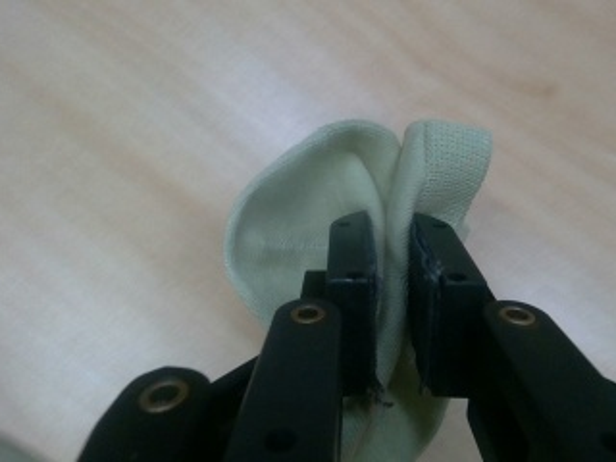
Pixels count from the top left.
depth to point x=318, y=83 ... 0.183 metres.
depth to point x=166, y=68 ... 0.184 metres.
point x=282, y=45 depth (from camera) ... 0.188 metres.
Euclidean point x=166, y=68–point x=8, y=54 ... 0.064 metres.
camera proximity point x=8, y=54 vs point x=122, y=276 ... Point x=122, y=276.
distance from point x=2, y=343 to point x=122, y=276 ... 0.043 metres.
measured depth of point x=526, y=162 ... 0.173 metres.
